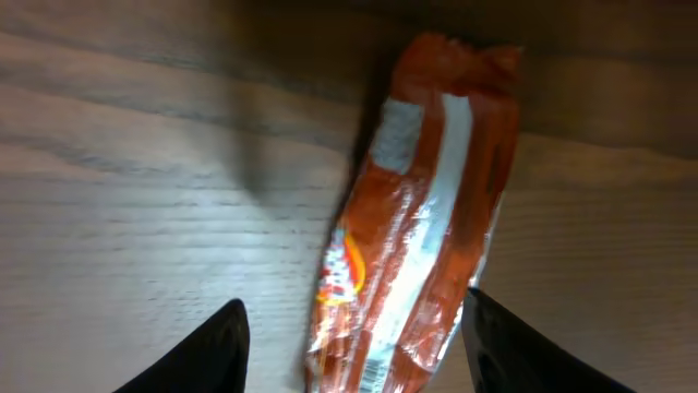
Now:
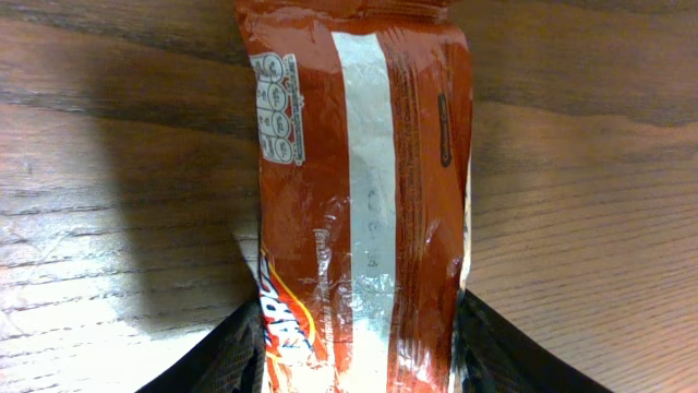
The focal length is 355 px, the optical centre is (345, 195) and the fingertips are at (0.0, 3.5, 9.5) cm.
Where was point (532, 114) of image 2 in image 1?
[565, 144]
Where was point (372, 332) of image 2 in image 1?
[405, 292]
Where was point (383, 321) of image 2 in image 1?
[415, 286]
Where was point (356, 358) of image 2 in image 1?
[385, 309]
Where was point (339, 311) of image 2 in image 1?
[387, 274]
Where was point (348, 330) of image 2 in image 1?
[387, 288]
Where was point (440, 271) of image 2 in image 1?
[462, 258]
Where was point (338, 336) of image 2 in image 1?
[378, 291]
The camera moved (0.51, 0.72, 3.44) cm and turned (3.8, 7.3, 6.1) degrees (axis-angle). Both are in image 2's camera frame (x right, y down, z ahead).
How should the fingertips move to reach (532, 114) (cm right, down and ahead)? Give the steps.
In image 1: (565, 144)
Lens distortion: small
Without the rotation = (565, 144) rotated by (-3.8, -7.3, -6.1) degrees = (500, 151)
Disparity in y = 151 - 114 = 37 px
Pixels from centre = 151 - 195 = -44 px
Depth = (focal length × move down - pixels from centre × move ahead) / disparity = (355 × 0.72 - (-44) × 3.44) / 37 = (255.6 - (-151.36)) / 37 = 406.96 / 37 = 11.0 cm
Right of the camera = (x - centre x) × depth / focal length = (532 - 345) × 11.0 / 355 = 5.8 cm
Down from the camera = (y - centre y) × depth / focal length = (114 - 195) × 11.0 / 355 = -2.5 cm
Offset = (right, down, depth) - fingertips = (5.8, -2.5, 11.0) - (0.0, 3.5, 9.5) = (5.8, -6.0, 1.5) cm
Between the fingers? no
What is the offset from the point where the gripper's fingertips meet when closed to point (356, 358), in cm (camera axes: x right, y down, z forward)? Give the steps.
In image 1: (385, 309)
Lens distortion: small
Without the rotation = (385, 309) rotated by (-3.8, -7.3, -6.1) degrees = (353, 332)
Disparity in y = 332 - 358 = -26 px
Pixels from centre = 332 - 195 = 137 px
Depth = (focal length × move down - pixels from centre × move ahead) / disparity = (355 × 0.72 - 137 × 3.44) / (-26) = (255.6 - 471.28) / (-26) = -215.68 / (-26) = 8.3 cm
Right of the camera = (x - centre x) × depth / focal length = (356 - 345) × 8.3 / 355 = 0.3 cm
Down from the camera = (y - centre y) × depth / focal length = (358 - 195) × 8.3 / 355 = 3.8 cm
Offset = (right, down, depth) - fingertips = (0.3, 3.8, 8.3) - (0.0, 3.5, 9.5) = (0.3, 0.3, -1.2) cm
Between the fingers? yes
